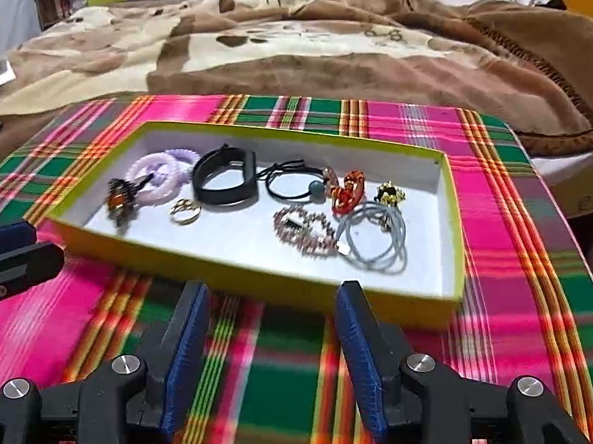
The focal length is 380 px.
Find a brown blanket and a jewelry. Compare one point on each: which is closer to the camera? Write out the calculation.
Brown blanket: pixel (328, 30), depth ~ 88.6 cm
Jewelry: pixel (294, 224), depth ~ 26.8 cm
Compare the depths: 26.8 < 88.6
Closer to the camera: jewelry
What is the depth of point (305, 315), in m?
0.214
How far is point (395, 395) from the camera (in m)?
0.070
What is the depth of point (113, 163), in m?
0.316
